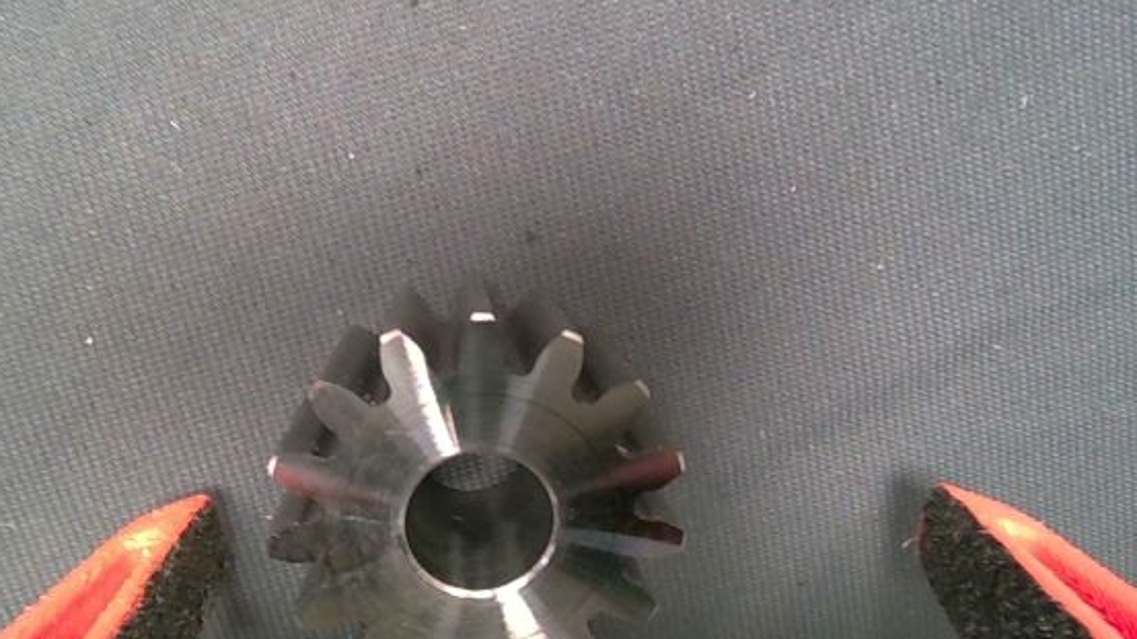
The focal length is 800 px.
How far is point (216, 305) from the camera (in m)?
0.093
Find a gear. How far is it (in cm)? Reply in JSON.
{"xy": [432, 416], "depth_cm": 7.5}
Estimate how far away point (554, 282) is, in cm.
9.7
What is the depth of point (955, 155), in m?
0.098
